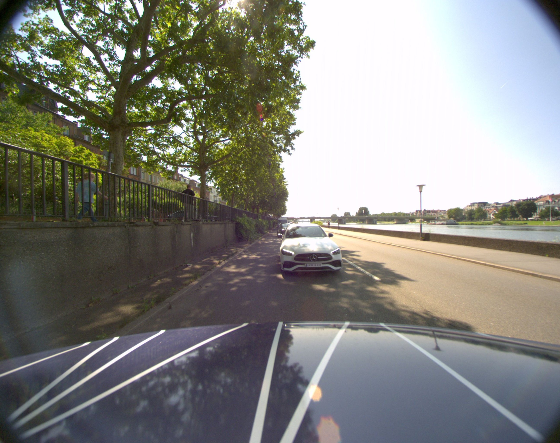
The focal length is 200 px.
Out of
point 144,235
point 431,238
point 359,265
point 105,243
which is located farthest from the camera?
point 431,238

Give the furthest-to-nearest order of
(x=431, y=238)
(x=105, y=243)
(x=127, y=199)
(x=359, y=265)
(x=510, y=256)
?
(x=431, y=238) > (x=510, y=256) > (x=359, y=265) > (x=127, y=199) > (x=105, y=243)

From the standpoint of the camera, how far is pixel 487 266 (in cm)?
684

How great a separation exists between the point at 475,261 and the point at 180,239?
10866mm

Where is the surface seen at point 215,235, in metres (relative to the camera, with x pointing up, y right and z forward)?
(-0.60, -3.24, 9.63)

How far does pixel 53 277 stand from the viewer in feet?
9.51

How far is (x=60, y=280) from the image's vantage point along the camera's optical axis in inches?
117

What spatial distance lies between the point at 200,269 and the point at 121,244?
2792 mm

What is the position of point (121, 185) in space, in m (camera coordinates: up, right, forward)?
(0.83, -3.49, 4.30)

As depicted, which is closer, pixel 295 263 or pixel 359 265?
pixel 295 263

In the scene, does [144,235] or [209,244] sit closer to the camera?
[144,235]

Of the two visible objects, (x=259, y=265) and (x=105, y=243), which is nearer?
(x=105, y=243)

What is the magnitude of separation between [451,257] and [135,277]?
11.4m

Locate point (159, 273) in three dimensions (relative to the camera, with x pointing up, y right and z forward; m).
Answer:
(-1.35, -3.29, 5.32)

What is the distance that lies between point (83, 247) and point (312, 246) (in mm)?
5192

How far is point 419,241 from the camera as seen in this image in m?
14.2

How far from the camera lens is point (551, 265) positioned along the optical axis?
6.67 metres

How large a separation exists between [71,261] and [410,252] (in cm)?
1252

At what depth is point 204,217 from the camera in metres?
8.98

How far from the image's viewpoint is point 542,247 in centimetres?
751

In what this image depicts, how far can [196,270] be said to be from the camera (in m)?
6.54

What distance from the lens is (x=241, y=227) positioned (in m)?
14.0

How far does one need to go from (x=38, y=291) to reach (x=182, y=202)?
15.0 feet
